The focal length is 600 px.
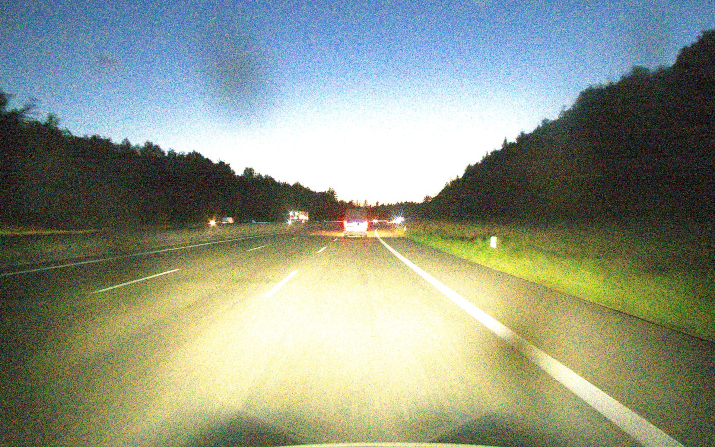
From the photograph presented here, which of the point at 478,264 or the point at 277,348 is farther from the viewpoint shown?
the point at 478,264

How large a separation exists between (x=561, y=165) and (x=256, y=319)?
128ft

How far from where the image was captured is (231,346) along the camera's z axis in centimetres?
739

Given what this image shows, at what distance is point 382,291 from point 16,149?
168 feet

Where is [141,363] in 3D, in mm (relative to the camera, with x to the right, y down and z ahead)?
(-2385, 1468, 6456)

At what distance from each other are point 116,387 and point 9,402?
0.84m

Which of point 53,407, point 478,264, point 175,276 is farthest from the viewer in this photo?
point 478,264

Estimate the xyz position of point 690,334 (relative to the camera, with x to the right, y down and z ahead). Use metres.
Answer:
(4.70, 1.57, 8.63)

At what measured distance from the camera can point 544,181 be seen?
143ft

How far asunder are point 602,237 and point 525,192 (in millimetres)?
24065

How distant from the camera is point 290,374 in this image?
603cm

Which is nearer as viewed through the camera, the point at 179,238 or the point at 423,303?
the point at 423,303

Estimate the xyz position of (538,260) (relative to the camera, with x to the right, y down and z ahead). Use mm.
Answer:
(5113, 1131, 17530)

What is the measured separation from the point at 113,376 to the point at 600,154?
38.5 meters

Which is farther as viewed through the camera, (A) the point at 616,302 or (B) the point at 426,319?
(A) the point at 616,302

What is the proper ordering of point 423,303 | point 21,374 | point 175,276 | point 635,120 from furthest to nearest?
point 635,120
point 175,276
point 423,303
point 21,374

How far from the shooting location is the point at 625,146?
3552 cm

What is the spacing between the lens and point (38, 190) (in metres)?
62.9

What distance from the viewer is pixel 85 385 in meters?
5.52

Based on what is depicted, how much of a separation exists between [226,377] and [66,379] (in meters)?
1.51

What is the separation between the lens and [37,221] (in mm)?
62805

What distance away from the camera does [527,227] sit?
32227 millimetres

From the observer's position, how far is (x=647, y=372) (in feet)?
20.8
